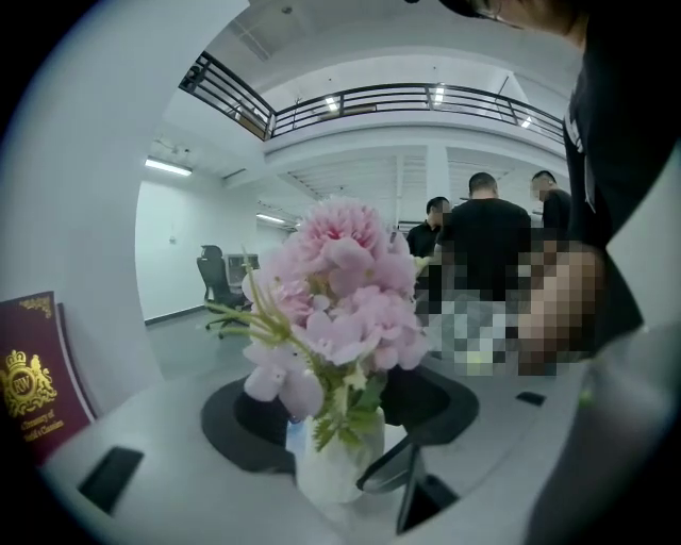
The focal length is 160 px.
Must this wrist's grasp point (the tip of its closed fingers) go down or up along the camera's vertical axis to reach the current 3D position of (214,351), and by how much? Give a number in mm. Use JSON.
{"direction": "down", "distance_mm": 825}

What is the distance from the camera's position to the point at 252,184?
9.662ft

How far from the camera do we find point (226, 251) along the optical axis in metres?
2.866

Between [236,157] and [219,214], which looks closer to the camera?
[236,157]

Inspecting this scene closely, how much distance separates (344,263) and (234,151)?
8.770 feet

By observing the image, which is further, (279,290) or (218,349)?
(218,349)

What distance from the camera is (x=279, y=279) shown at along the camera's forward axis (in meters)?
0.081

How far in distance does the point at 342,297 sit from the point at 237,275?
350.1cm

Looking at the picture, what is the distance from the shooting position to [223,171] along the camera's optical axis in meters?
2.260

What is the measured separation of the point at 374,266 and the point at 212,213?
362.4 cm

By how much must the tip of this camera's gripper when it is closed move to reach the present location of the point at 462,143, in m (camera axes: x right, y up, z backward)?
(1.384, 1.586, -1.190)

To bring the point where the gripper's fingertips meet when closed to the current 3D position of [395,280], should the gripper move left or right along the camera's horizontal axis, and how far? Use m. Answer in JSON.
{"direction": "right", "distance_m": 0.020}

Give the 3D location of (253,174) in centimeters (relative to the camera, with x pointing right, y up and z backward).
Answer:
(-153.0, 172.1, -228.9)

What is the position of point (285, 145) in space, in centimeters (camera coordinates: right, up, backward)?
(-85.2, 192.0, -193.9)

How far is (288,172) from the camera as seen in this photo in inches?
108.67

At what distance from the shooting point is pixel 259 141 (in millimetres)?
1903

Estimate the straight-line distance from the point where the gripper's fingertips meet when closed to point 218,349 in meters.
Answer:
2.141

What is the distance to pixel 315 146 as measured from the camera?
1.851 m

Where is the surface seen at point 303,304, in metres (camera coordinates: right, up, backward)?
(-0.020, -0.016, -0.080)

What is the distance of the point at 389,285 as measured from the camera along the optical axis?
8.3cm

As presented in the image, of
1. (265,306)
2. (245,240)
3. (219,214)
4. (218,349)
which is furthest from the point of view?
(245,240)

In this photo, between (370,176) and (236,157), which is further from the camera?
(370,176)

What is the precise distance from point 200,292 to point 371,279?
138.16 inches

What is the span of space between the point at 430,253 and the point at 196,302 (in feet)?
11.865

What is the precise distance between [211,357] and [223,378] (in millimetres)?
437

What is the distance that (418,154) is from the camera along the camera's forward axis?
5.416ft

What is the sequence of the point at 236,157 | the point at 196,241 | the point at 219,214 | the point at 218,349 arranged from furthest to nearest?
the point at 219,214 → the point at 196,241 → the point at 236,157 → the point at 218,349
